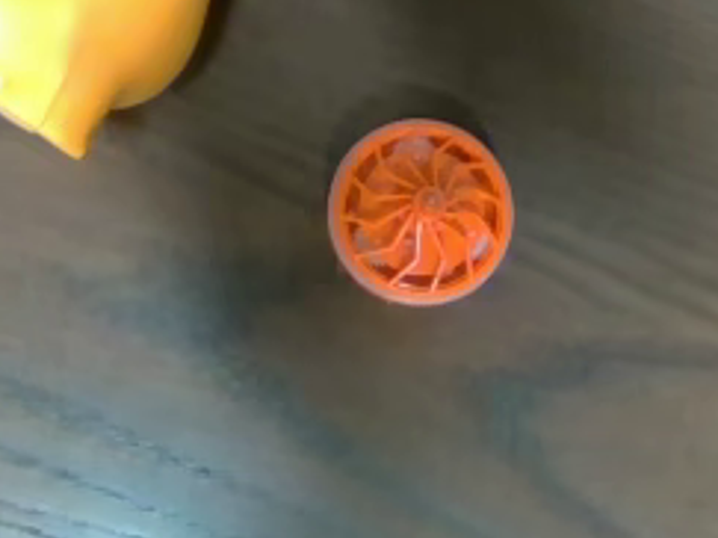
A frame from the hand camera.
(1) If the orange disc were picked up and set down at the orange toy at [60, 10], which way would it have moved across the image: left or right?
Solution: left
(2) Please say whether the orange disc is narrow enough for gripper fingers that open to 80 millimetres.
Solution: yep
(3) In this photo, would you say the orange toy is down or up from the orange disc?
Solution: up
